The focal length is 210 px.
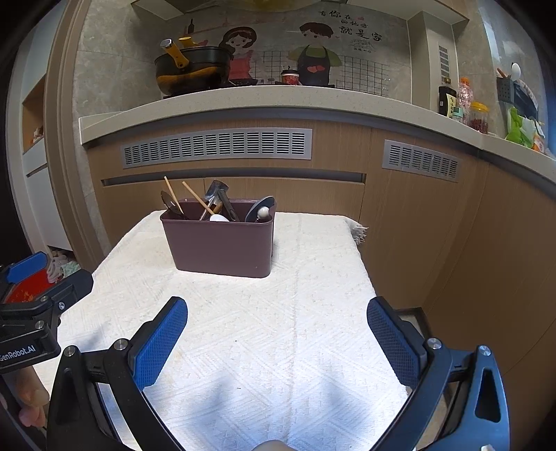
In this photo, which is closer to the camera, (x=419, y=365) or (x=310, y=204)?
(x=419, y=365)

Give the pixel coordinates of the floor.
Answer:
(411, 320)

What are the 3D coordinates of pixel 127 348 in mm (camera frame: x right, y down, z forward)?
(-60, 45, 61)

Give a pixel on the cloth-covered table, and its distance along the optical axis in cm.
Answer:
[278,330], 26.4 cm

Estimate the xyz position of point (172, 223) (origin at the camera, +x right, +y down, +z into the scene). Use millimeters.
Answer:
(-165, -20, 311)

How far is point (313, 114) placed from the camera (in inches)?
17.86

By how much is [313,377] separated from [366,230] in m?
0.484

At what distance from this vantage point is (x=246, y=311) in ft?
0.957

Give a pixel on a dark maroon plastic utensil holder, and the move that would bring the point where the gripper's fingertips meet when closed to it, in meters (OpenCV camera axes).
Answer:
[221, 243], offset (-0.087, -0.025, 0.194)

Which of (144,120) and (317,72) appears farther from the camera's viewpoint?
(317,72)

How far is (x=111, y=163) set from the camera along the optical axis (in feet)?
1.767

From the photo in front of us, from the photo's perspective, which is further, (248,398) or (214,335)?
(214,335)

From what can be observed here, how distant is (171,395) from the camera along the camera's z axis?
168 mm

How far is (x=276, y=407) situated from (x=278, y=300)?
0.162m

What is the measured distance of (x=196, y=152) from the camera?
51.9cm

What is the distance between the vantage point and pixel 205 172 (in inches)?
21.93

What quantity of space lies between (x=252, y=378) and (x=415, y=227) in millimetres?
624

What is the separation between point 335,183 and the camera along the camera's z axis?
0.536 meters

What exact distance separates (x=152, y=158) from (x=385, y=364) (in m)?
0.718

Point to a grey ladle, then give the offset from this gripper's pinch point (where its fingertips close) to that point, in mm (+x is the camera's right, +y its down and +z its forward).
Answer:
[253,212], offset (-39, -75, 221)

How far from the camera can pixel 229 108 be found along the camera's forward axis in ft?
1.446
